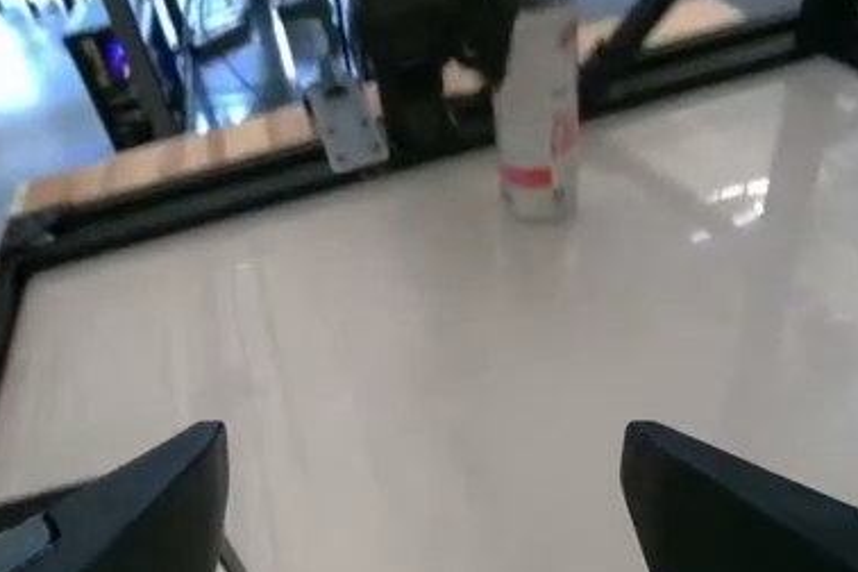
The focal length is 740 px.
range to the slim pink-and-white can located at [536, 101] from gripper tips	42 centimetres.
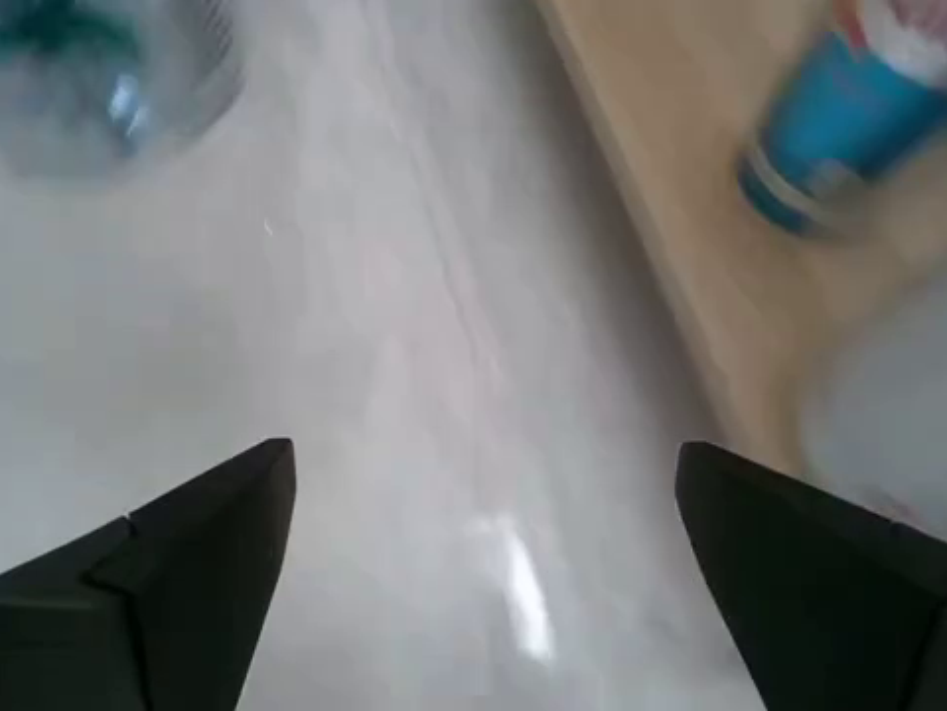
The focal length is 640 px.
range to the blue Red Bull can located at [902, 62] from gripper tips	15 centimetres.
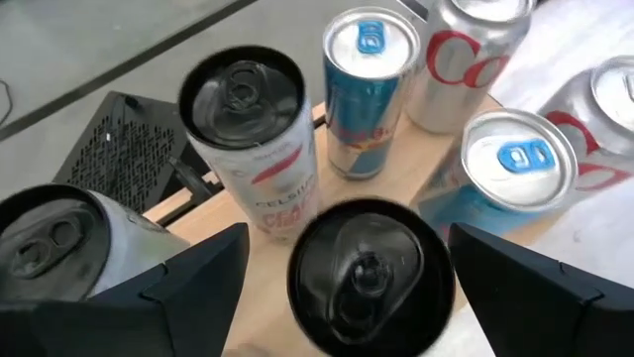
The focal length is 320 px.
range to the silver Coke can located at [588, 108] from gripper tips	16 centimetres.
